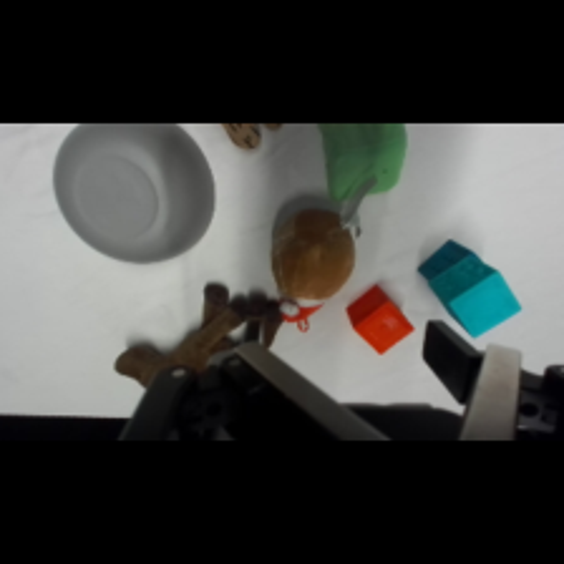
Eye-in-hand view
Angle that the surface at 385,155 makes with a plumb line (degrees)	82
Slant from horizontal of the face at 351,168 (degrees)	29
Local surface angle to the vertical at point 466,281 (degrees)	11
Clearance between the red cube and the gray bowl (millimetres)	206
